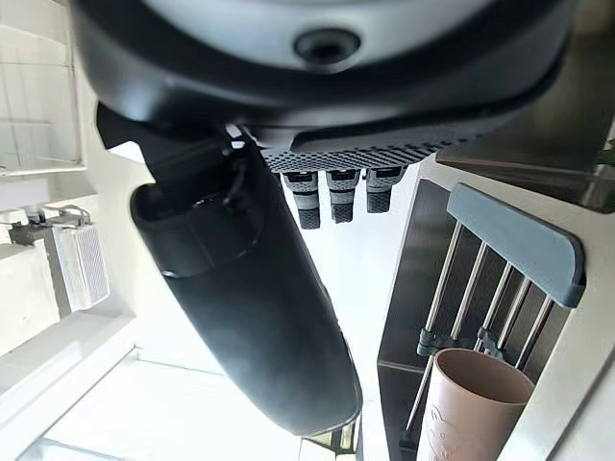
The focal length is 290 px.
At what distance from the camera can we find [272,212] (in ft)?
0.225

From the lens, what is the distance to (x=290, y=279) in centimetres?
7.3

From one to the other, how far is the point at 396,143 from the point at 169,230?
5.5 centimetres

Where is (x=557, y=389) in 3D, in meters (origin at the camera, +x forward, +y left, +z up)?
(0.088, -0.077, -0.045)

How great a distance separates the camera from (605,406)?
2.87 inches

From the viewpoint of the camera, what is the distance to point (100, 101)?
0.060m

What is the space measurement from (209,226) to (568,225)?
0.344 feet

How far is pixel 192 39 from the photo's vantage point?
4.6cm

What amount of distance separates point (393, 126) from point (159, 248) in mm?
57

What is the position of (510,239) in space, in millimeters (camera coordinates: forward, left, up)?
(128, -90, 1)

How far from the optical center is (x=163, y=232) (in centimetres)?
6.3

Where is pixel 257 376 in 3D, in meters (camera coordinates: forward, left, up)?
(0.083, 0.014, -0.039)

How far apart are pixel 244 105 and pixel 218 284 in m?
0.040

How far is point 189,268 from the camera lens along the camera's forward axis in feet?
0.218

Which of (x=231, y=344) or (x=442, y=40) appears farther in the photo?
(x=231, y=344)

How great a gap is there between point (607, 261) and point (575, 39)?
330 mm

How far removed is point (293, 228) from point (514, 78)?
0.178 feet

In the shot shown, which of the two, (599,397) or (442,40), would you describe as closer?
(442,40)

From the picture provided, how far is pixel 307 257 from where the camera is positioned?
79 millimetres

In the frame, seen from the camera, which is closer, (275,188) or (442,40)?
(442,40)

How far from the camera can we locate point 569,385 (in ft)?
0.275
